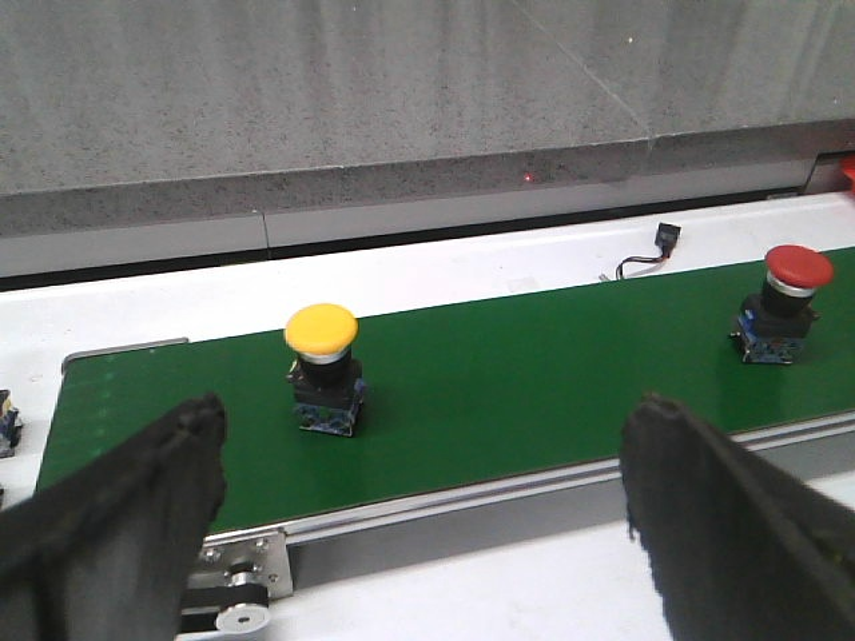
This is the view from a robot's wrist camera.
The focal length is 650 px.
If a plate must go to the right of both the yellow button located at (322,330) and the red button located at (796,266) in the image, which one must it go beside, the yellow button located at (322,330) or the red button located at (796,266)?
the red button

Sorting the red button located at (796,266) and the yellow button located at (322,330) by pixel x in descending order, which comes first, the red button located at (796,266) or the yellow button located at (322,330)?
the red button

